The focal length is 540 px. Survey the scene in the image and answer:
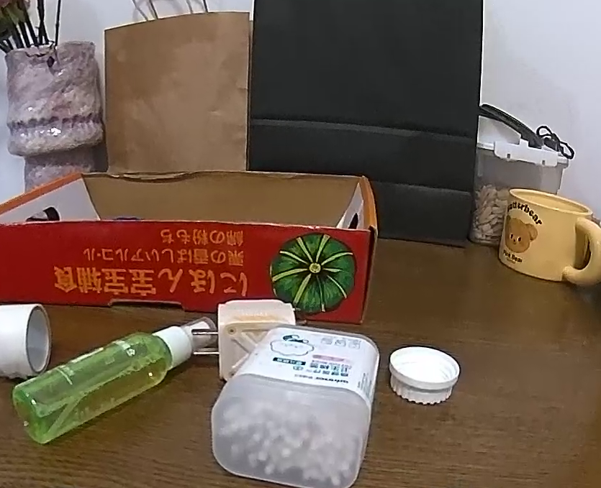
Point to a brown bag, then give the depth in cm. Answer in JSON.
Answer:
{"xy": [178, 91], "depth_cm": 65.6}

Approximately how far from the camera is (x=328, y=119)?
59.7 centimetres

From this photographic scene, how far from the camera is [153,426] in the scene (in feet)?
0.839

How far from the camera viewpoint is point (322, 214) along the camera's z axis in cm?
59.2

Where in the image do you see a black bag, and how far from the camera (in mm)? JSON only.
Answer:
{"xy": [367, 95], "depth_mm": 584}

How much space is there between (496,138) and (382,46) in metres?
0.165

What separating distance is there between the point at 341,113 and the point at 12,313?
1.381 ft

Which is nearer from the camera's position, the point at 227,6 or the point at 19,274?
the point at 19,274

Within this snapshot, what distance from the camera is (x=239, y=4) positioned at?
0.678 metres

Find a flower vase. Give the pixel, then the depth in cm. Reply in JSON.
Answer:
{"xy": [55, 102], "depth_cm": 62.6}

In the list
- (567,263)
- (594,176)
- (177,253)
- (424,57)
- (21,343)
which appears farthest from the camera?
(594,176)

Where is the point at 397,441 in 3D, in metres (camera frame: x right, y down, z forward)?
(0.050, 0.098, 0.254)

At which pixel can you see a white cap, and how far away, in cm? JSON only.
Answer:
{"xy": [425, 373], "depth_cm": 28.9}

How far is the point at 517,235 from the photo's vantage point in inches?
20.90

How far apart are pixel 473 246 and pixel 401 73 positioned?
21.7cm

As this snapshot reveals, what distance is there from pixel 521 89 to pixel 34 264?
0.616 m

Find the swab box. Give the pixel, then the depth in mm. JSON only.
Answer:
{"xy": [299, 407], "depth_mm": 208}

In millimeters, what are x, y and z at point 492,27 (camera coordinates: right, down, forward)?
(253, -300, 643)

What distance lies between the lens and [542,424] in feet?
0.892

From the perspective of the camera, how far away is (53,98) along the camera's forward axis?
62.3cm

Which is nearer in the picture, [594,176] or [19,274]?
[19,274]

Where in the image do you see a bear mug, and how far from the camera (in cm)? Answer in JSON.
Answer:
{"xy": [550, 246], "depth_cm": 50.8}

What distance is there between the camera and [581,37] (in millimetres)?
624
